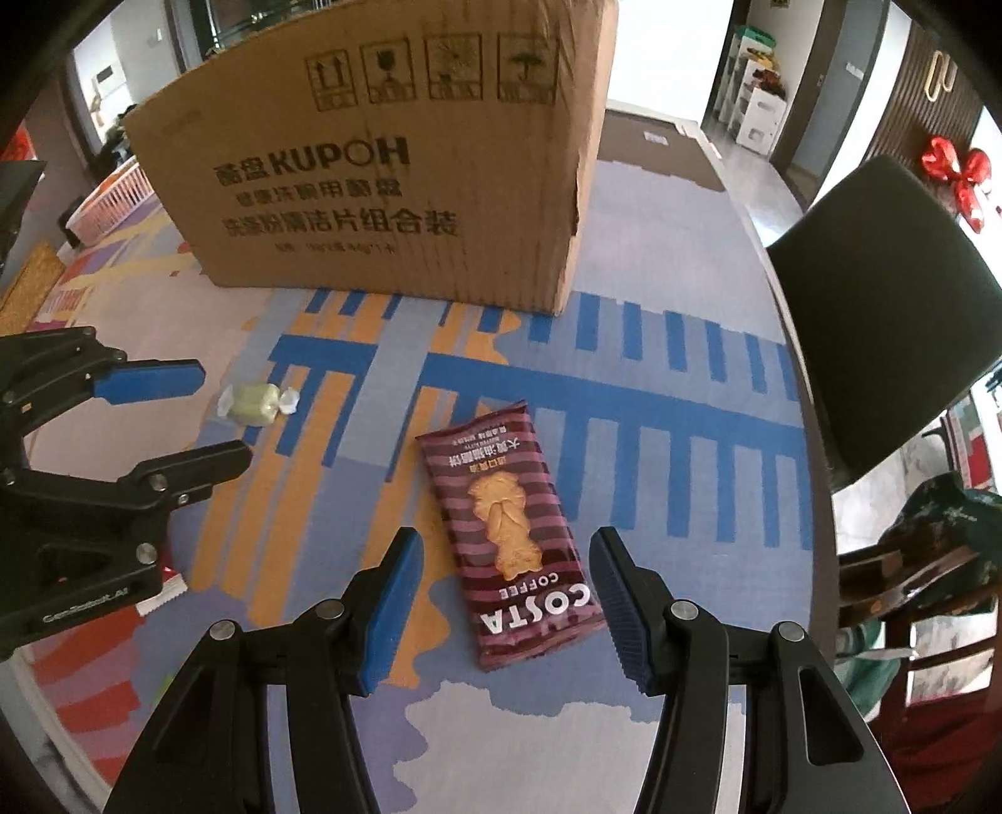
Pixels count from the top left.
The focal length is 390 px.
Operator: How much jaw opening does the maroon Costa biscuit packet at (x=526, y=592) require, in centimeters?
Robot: 4.0 cm
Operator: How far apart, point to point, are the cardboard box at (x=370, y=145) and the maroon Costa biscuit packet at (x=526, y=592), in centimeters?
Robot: 16.4 cm
